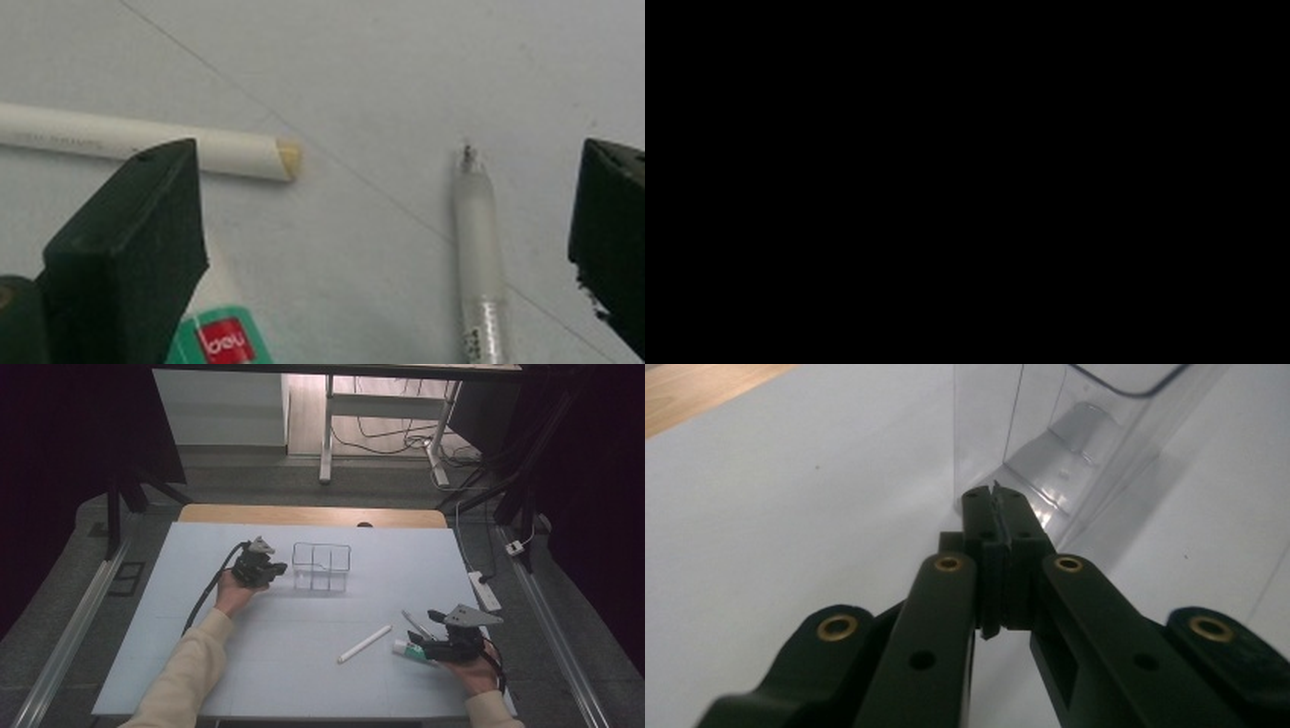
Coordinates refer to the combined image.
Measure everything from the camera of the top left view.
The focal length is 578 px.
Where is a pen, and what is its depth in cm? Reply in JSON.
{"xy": [484, 277], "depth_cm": 14.8}
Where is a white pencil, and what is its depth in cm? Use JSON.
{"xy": [59, 133], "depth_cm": 17.3}
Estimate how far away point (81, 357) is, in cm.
6.9
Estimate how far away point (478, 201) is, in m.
0.165
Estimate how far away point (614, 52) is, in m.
0.217
